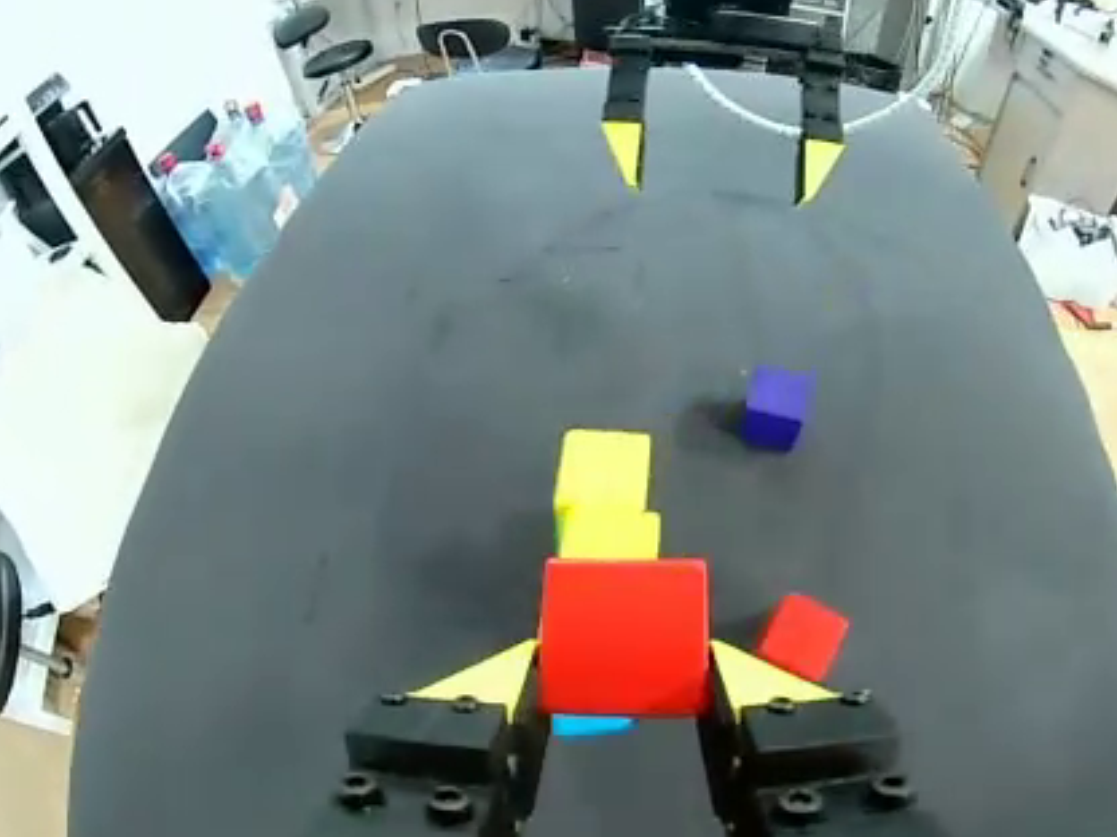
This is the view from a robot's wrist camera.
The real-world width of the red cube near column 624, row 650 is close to 3.1 cm.
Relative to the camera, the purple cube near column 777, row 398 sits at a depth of 28.6 cm.
